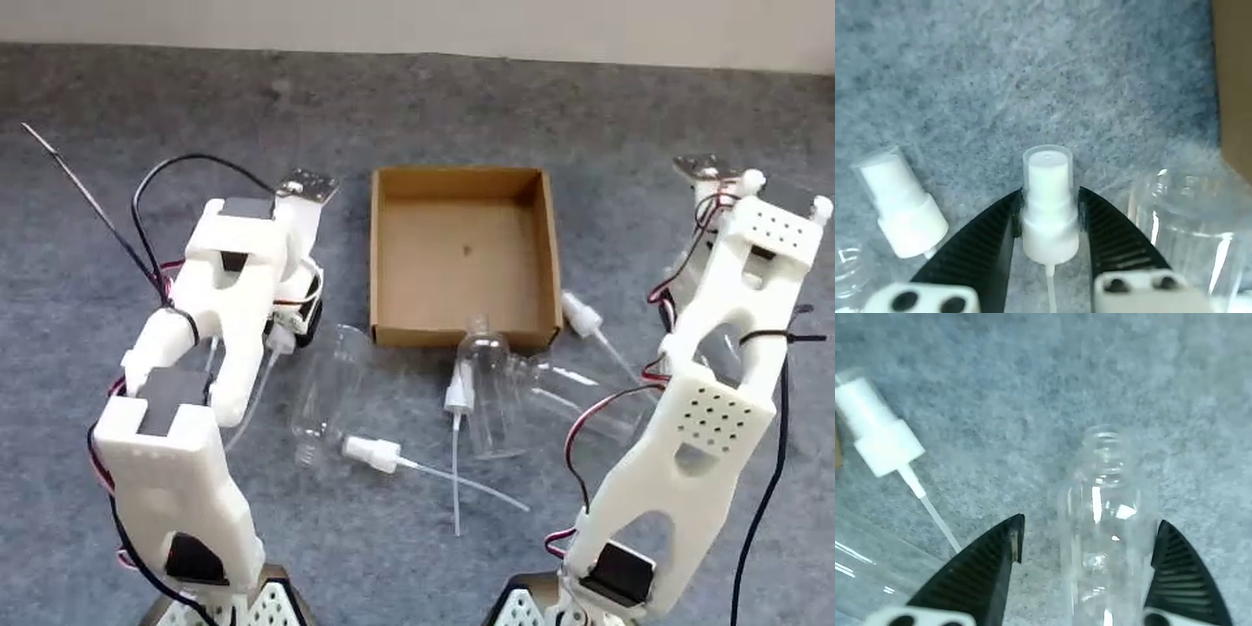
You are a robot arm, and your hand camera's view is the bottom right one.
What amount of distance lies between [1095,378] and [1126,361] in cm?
1.4

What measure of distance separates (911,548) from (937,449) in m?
0.069

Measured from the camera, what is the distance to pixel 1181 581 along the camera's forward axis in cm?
8.7

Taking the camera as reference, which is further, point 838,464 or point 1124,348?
point 838,464

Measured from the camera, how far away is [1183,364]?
0.382 ft

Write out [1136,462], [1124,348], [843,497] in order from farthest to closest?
[843,497] > [1136,462] > [1124,348]

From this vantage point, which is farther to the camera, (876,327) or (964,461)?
(964,461)

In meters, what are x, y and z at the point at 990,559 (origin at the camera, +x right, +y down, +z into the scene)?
(-0.020, 0.030, 0.098)

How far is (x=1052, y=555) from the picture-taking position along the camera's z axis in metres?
0.166

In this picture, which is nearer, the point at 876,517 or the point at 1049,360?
the point at 1049,360

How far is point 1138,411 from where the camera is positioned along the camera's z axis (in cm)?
12.6

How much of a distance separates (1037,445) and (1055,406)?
0.066 feet

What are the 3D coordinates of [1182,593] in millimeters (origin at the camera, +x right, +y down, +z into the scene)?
(37, 35, 83)

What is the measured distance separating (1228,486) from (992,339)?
0.124 m

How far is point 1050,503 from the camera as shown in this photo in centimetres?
14.9

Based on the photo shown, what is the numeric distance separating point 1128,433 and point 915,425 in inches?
3.83

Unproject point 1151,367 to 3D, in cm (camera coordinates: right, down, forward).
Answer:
(4.0, -4.1, 11.8)

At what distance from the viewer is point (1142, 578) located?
158 millimetres

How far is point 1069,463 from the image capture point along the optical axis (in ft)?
0.454

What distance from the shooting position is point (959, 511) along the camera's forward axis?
0.511ft

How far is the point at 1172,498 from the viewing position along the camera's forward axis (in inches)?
5.66

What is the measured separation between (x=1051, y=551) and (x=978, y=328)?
0.115 meters

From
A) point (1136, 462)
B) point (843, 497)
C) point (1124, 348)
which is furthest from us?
point (843, 497)
